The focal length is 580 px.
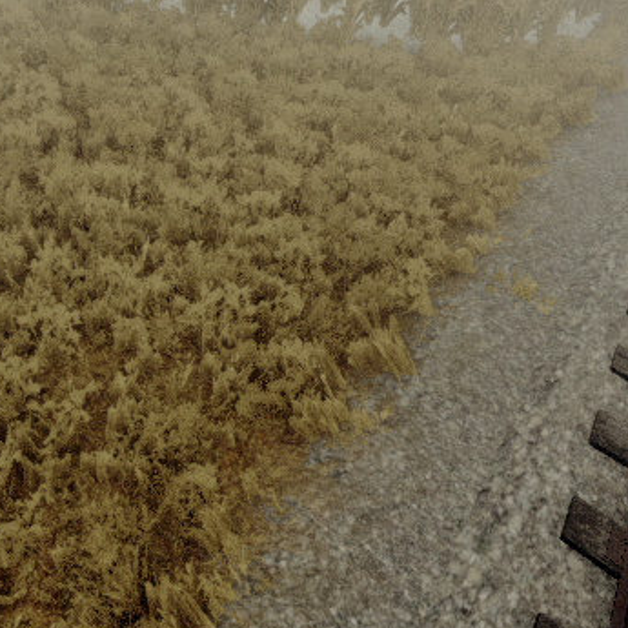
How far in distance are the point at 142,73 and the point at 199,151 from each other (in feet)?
7.38

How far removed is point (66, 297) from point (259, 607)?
322cm

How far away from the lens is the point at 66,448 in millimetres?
5035

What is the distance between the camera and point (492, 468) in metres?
5.38

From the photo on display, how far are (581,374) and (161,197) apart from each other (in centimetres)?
512

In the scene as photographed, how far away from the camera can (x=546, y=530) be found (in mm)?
4954

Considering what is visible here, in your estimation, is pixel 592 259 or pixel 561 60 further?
pixel 561 60

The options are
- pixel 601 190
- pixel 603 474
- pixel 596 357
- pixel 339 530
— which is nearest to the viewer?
pixel 339 530

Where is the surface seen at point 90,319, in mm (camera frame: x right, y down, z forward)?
(-2230, 51, 5621)

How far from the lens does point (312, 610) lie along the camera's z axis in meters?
4.27

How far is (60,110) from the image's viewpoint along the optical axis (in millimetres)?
7944

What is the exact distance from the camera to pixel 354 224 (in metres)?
7.66

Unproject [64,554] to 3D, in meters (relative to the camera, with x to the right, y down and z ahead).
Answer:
(-1.84, 1.72, 4.39)

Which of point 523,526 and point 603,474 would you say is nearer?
point 523,526

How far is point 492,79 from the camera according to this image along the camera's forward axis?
11291 mm

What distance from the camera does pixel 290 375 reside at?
19.0 ft

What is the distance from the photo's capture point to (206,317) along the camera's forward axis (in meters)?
6.03

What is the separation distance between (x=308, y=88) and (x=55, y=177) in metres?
4.95

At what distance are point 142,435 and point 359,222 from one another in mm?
3783

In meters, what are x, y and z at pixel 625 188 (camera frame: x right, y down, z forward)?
(4.64, -1.97, 9.32)

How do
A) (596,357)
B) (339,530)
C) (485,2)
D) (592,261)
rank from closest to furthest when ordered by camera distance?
(339,530) → (596,357) → (592,261) → (485,2)

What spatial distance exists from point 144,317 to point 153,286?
1.17 feet
